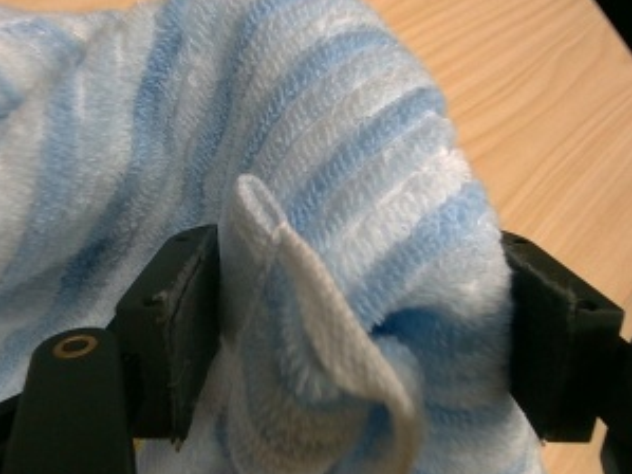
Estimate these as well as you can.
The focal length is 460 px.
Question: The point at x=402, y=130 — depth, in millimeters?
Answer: It's about 82 mm away.

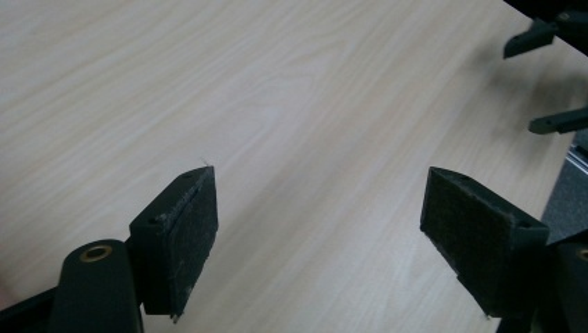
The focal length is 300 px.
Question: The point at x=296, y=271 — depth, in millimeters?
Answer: It's about 206 mm away.

